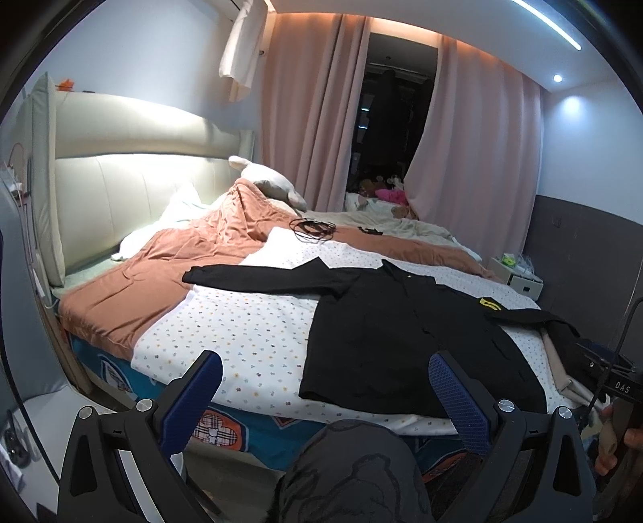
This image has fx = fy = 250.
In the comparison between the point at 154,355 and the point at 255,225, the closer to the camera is the point at 154,355.
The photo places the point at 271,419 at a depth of 0.40m.
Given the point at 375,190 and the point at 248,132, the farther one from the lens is the point at 375,190.
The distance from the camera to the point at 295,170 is 1.82m.
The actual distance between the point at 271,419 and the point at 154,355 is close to 0.24m.
